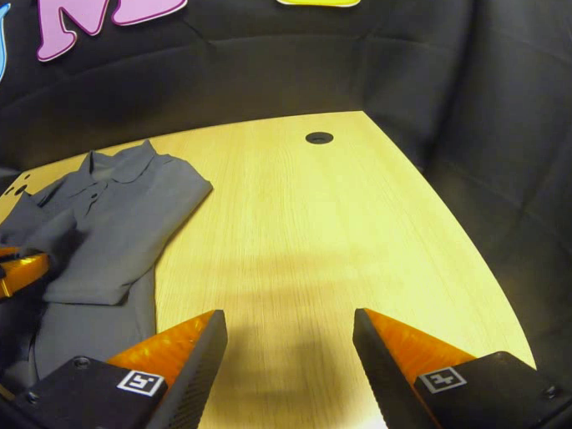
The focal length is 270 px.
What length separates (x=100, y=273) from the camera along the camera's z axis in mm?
253

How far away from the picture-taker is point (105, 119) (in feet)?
1.61

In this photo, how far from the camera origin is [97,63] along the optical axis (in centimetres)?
35.5

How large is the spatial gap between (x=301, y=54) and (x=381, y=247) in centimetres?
43.9

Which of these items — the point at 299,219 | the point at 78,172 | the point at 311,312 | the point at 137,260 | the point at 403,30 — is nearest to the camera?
the point at 311,312

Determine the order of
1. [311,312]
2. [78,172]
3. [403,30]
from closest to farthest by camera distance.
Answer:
[311,312] → [403,30] → [78,172]

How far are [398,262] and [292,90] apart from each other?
45.8cm

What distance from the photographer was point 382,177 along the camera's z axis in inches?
15.37

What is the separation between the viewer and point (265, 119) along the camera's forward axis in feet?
1.93

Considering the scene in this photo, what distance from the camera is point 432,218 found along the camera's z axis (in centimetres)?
31.4

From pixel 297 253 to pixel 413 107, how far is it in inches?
19.95

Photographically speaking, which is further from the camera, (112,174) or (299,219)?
(112,174)

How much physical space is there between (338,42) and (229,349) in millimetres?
591

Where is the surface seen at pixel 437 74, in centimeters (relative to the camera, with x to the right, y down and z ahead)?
(35.0, -35.6, 45.8)

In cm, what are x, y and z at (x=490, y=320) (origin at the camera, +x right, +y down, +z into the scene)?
(21.1, 12.8, 19.5)

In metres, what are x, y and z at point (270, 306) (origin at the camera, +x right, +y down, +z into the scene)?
(-0.014, 0.102, 0.247)

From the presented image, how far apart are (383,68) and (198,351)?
24.86 inches

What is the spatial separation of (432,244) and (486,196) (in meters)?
0.34

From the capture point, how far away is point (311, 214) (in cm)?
34.2

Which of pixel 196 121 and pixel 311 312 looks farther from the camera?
pixel 196 121

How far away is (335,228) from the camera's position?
1.050 ft

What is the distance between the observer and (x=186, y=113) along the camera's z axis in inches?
21.00

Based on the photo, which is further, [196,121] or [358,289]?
[196,121]
